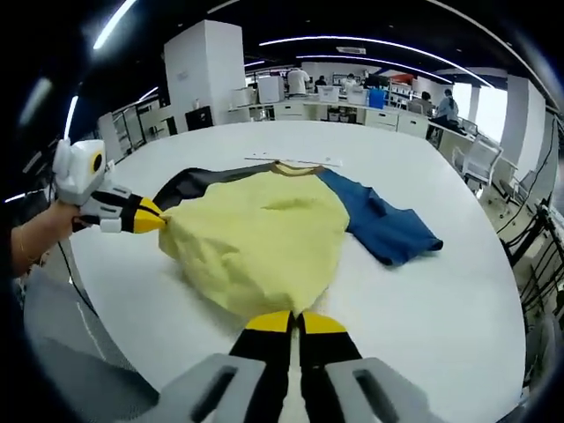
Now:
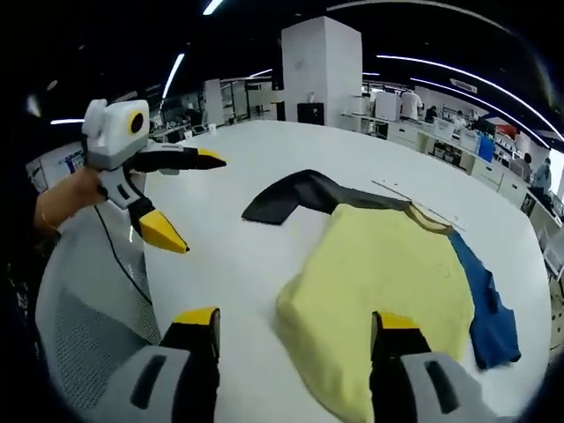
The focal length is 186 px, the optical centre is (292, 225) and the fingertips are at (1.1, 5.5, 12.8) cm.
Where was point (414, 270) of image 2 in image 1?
[280, 209]
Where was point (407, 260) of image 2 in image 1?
[273, 204]
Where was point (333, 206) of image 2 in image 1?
[205, 188]
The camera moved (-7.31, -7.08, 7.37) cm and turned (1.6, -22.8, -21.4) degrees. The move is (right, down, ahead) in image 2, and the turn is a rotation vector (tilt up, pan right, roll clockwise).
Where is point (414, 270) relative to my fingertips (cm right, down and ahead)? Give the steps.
Same point in image 1: (280, 209)
Lens distortion: too large to triangulate
Depth by eye ≈ 23.6 cm
Right of the camera ≈ 18.9 cm
Down from the camera ≈ 7.0 cm
From the fingertips = (right, down, depth) − fingertips = (18.9, 7.0, 23.6) − (1.1, 5.5, 12.8) = (17.8, 1.5, 10.8) cm
Is that point where the fingertips would close? no
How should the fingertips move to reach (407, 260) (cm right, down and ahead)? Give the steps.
Same point in image 1: (273, 204)
Lens distortion: too large to triangulate
Depth by eye ≈ 25.3 cm
Right of the camera ≈ 18.4 cm
Down from the camera ≈ 5.6 cm
From the fingertips = (right, down, depth) − fingertips = (18.4, 5.6, 25.3) − (1.1, 5.5, 12.8) = (17.3, 0.1, 12.5) cm
Is that point where the fingertips would close? no
